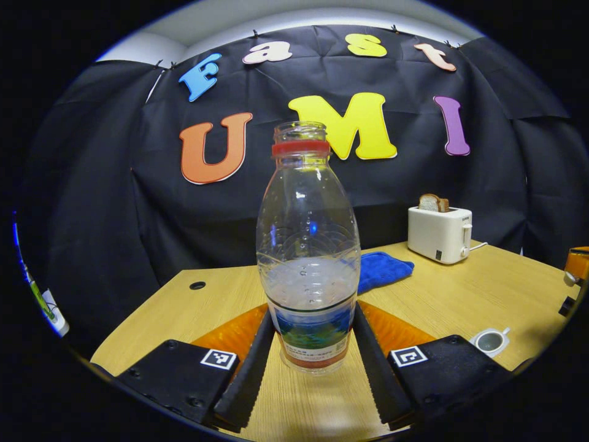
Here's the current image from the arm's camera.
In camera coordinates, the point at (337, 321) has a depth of 9.5 cm.
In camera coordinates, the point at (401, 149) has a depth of 54.1 cm.
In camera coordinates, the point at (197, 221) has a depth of 59.3 cm.
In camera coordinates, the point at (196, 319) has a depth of 32.3 cm.
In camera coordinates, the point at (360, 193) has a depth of 57.4 cm.
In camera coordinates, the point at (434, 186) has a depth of 54.8 cm.
